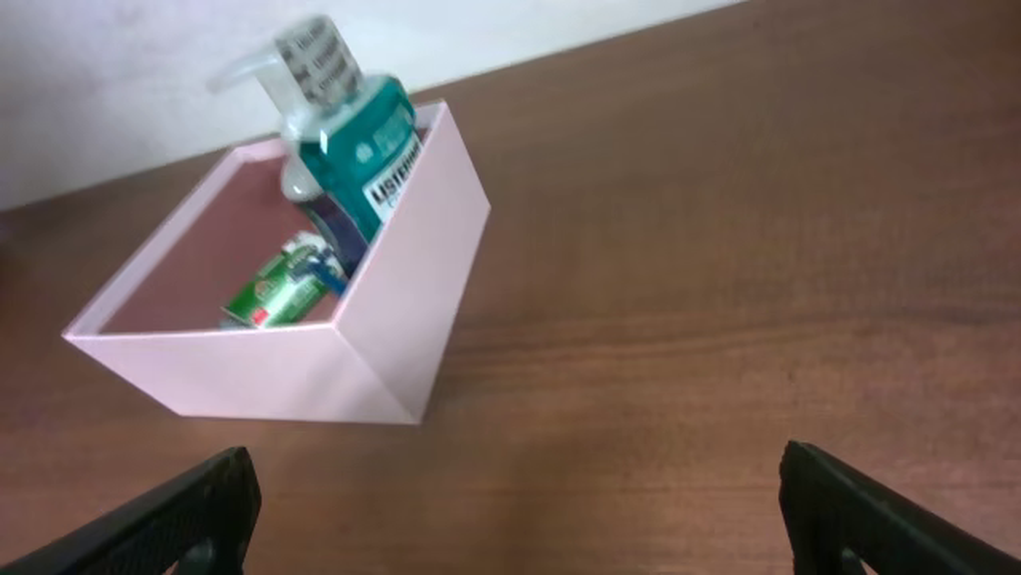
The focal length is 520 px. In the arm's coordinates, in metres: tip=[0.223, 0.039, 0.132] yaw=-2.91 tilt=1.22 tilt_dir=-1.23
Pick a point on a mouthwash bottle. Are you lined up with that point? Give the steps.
Mouthwash bottle: at (359, 144)
Spot straight below the gripper: below the image
Offset right in the image ≈ -0.092 m
Offset up in the image ≈ 0.210 m
Image right, in the arm's axes = (cos(yaw), sin(yaw)) = (cos(-2.91), sin(-2.91)) = (-0.973, -0.230)
Image up, in the arm's axes = (-sin(yaw), cos(yaw)) = (0.230, -0.973)
Move = offset right × image right + offset up × image up = -0.092 × (-0.973, -0.230) + 0.210 × (0.230, -0.973) = (0.138, -0.183) m
New position = tip + move = (0.223, 0.039) + (0.138, -0.183) = (0.361, -0.144) m
Distance to move = √(0.138² + (-0.183)²) = 0.229 m
Lined up (within 0.02 m)? 0.229 ≥ 0.02, so no
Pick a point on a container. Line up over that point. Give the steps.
Container: at (287, 376)
Spot straight below the gripper: below the image
Offset right in the image ≈ -0.153 m
Offset up in the image ≈ 0.117 m
Image right, in the arm's axes = (cos(yaw), sin(yaw)) = (cos(-2.91), sin(-2.91)) = (-0.973, -0.230)
Image up, in the arm's axes = (-sin(yaw), cos(yaw)) = (0.230, -0.973)
Move = offset right × image right + offset up × image up = -0.153 × (-0.973, -0.230) + 0.117 × (0.230, -0.973) = (0.176, -0.079) m
New position = tip + move = (0.223, 0.039) + (0.176, -0.079) = (0.399, -0.040) m
Distance to move = √(0.176² + (-0.079)²) = 0.193 m
Lined up before the move (within 0.02 m)? 0.193 ≥ 0.02, so no
